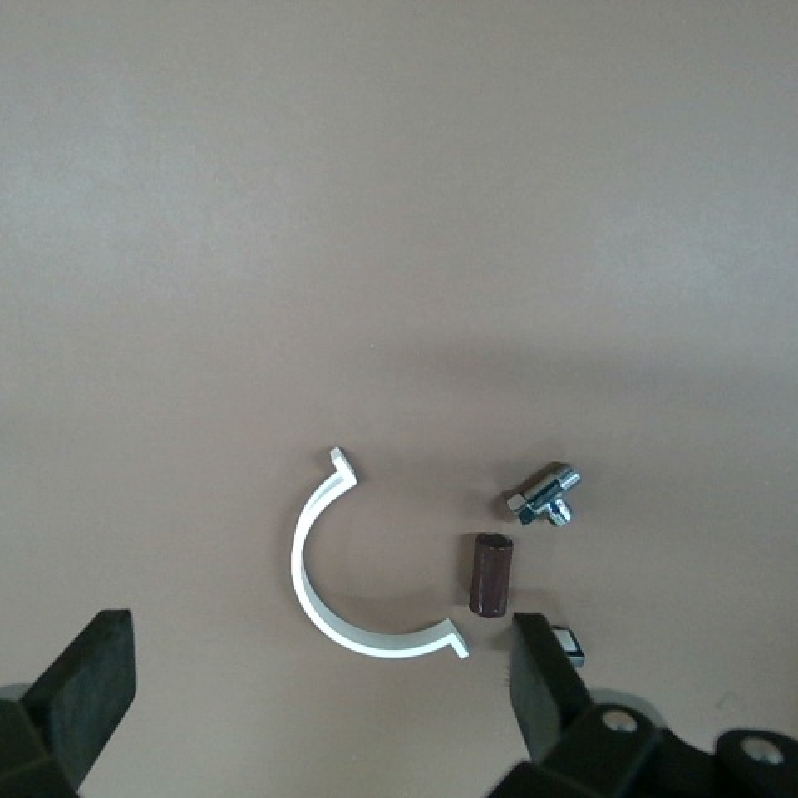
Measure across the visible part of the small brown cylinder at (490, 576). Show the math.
Physical size ~ 6.7 cm
Opposite edges: (486, 617), (495, 535)
Apparent size = sqrt((495 - 486)**2 + (617 - 535)**2) = 82 px
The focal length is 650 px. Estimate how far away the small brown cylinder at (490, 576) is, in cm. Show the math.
Distance from the camera = focal length * physical size / apparent size = 650 * 6.7 / 82 = 53.1 cm
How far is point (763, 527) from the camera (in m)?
0.533
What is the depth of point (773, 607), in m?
0.549
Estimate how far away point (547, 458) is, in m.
0.511
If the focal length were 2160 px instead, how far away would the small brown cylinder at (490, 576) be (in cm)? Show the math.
Distance from the camera = focal length * physical size / apparent size = 2160 * 6.7 / 82 = 176.5 cm
